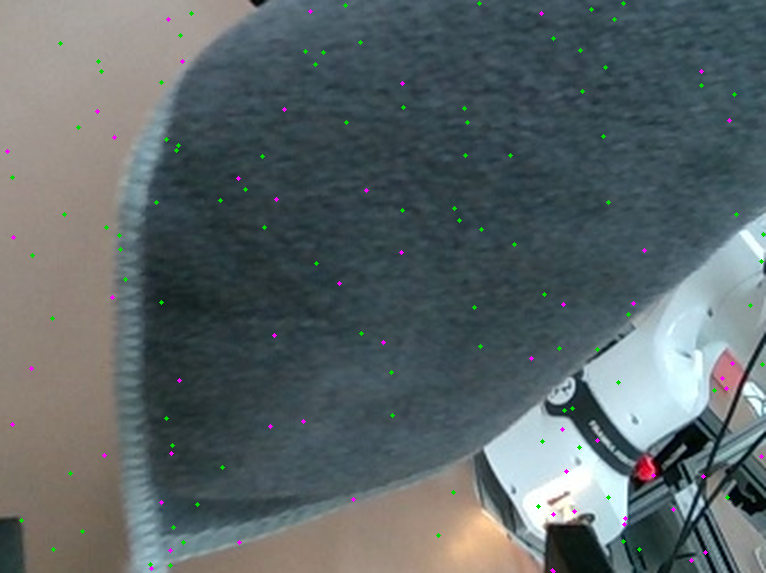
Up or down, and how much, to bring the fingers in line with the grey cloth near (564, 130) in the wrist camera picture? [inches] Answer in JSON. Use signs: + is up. {"up_in": 3}
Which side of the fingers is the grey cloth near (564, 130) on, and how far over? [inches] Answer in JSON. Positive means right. {"right_in": 2}
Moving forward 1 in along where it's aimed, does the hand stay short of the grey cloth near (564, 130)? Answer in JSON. {"estimate": false}
